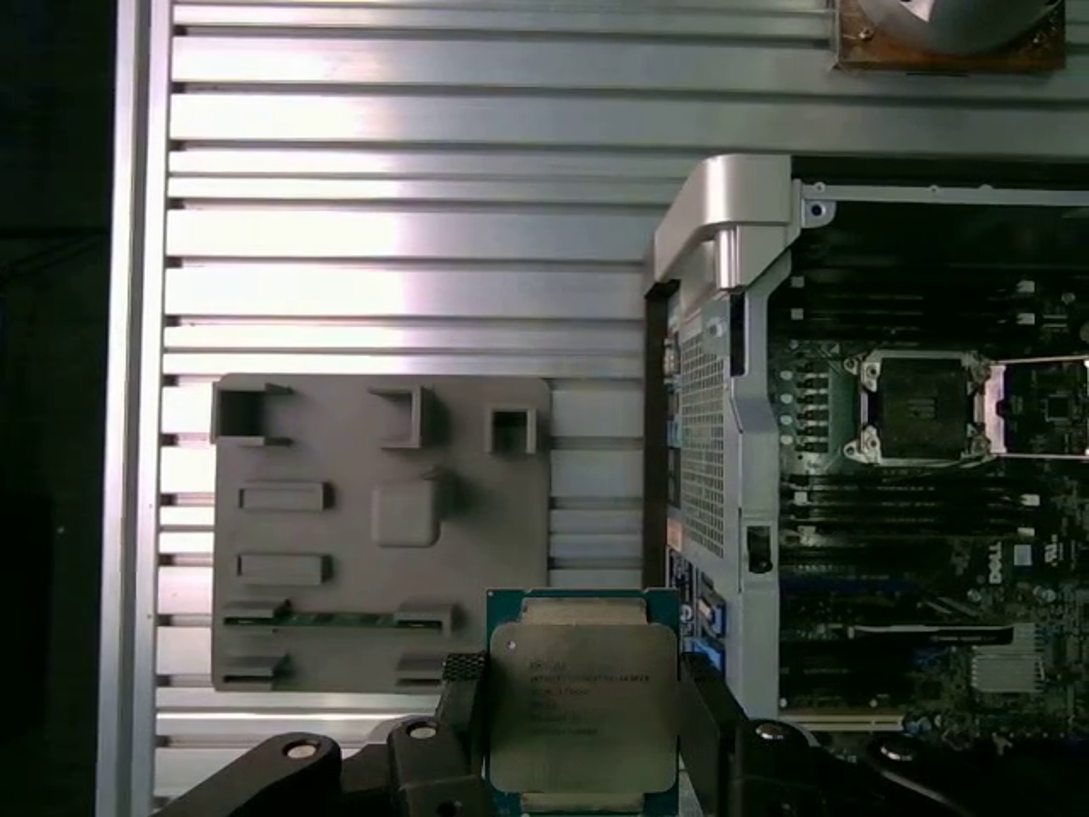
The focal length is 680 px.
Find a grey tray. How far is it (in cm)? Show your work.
Position in the image: (325, 441)
Opposite edges: (212, 533), (546, 535)
Size in the image = √((546 - 212)² + (535 - 533)²) = 334 px
Actual size ≈ 21.9 cm
Distance from the camera = focal length · actual size / size in the image = 680 · 21.9 / 334 = 44.6 cm
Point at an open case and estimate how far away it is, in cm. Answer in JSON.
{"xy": [734, 194], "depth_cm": 28.6}
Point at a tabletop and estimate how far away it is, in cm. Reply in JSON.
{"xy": [426, 169], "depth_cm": 45.7}
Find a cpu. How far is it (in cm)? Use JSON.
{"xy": [581, 714], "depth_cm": 15.0}
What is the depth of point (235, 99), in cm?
45.7
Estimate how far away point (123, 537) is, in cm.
44.5
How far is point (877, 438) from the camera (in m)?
0.431
